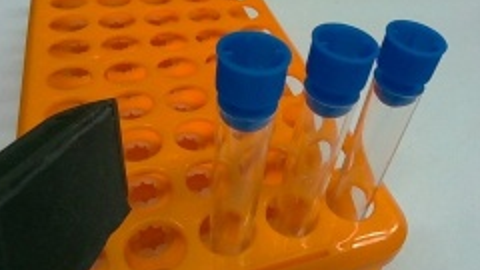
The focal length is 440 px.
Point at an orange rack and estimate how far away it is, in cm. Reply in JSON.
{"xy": [135, 11], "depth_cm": 23.4}
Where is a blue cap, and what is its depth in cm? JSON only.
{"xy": [253, 55], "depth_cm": 9.6}
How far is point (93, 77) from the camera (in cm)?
18.9
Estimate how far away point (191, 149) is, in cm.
16.9
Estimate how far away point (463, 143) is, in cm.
26.5
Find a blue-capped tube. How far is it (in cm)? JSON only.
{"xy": [413, 51], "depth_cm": 10.8}
